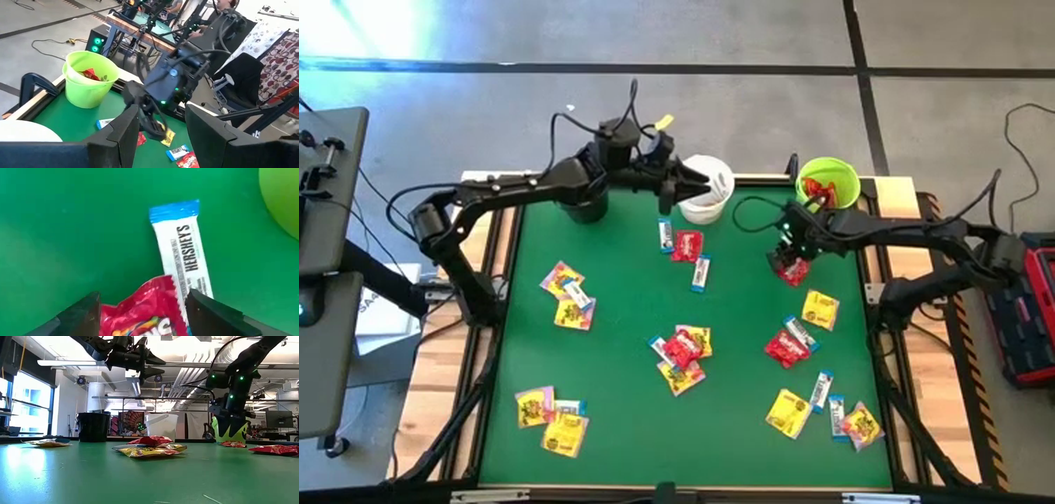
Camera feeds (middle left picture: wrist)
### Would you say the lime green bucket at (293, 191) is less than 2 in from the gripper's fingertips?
No.

